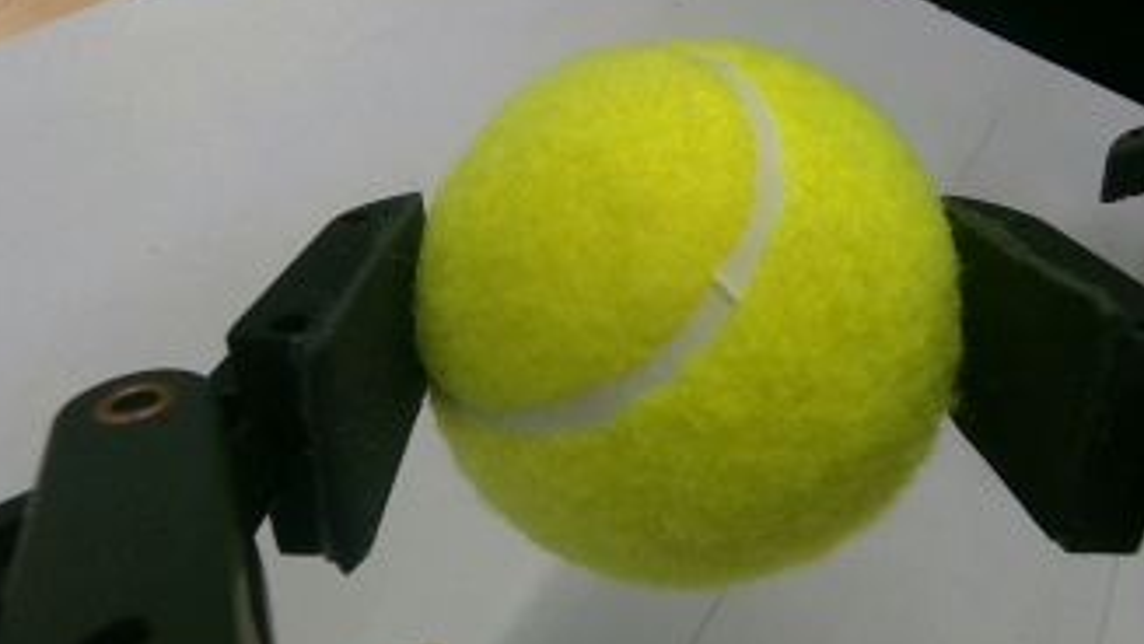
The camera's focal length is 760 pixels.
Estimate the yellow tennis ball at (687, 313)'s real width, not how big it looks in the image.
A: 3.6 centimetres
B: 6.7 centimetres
B
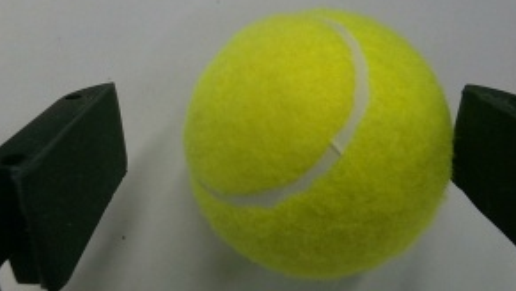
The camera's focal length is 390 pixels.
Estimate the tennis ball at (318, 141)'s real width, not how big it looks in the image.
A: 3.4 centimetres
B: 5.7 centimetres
B
